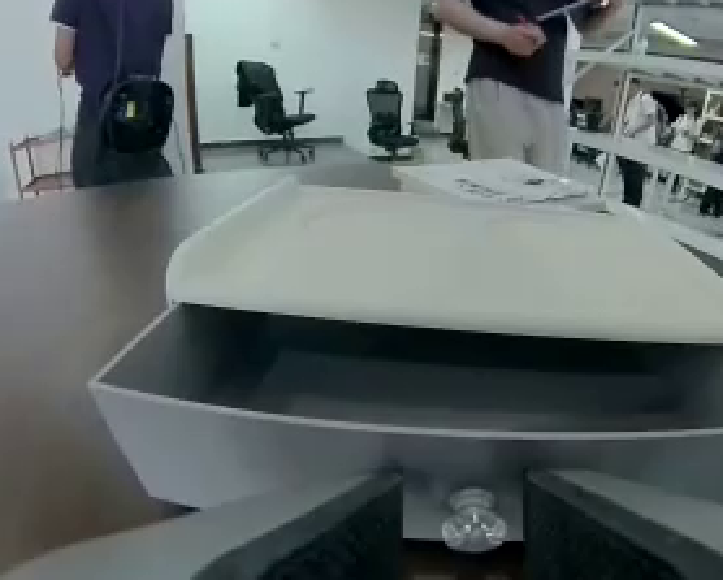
[request] Who is nearer to the camera, the spot at pixel <211, 263> or the small knob at <469, 526>?
[reply] The small knob at <469, 526>
[request] Range to the spot at pixel <240, 66>? A rough figure will do.
[reply] Roughly 421 cm
[request] How far would I have to move to get from the small knob at <469, 526> to the spot at pixel <146, 321> in a straight line? A rough figure will do.
[reply] Roughly 25 cm
[request] How far does the camera sit from the spot at pixel <407, 133>? A rough figure will do.
[reply] Roughly 515 cm
[request] i need the depth for the spot at pixel <531, 297>
A rough figure will do.
[reply] Roughly 14 cm
[request] Camera distance of the spot at pixel <146, 321>? A rough figure will do.
[reply] Roughly 27 cm
[request] Depth estimate for the spot at pixel <217, 381>, please. A rough figure will do.
[reply] Roughly 18 cm
